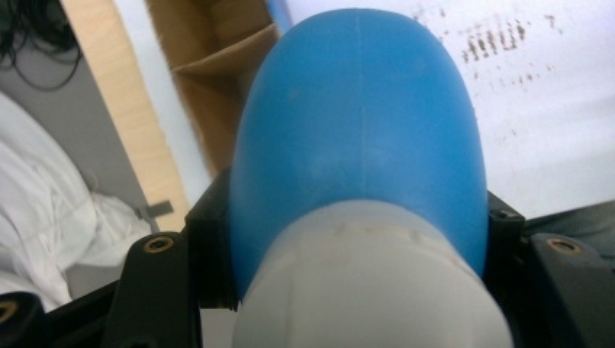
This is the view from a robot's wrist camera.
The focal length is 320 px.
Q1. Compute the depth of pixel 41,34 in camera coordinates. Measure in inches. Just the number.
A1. 44

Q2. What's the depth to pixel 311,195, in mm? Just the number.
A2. 75

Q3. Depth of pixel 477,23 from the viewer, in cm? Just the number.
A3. 37

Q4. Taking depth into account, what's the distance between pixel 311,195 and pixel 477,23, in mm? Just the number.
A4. 405

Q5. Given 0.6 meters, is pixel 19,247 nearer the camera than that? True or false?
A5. false

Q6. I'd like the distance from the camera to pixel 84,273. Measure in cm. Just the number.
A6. 132

